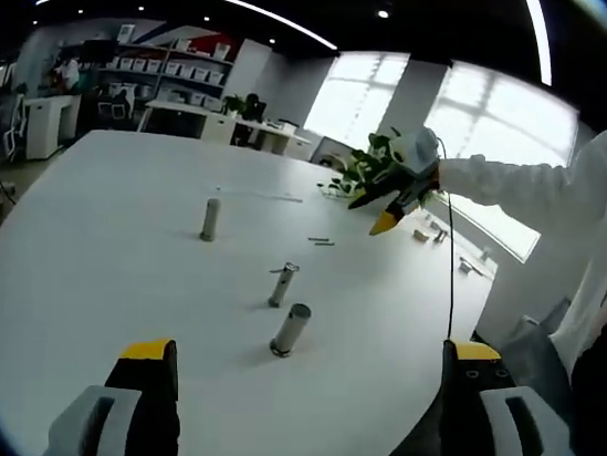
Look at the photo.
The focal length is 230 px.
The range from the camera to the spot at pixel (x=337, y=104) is 142.1 inches.
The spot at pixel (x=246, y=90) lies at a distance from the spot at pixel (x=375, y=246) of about 208.5 inches.
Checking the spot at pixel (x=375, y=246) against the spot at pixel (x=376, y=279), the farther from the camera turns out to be the spot at pixel (x=375, y=246).
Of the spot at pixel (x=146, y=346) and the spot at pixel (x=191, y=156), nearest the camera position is the spot at pixel (x=146, y=346).
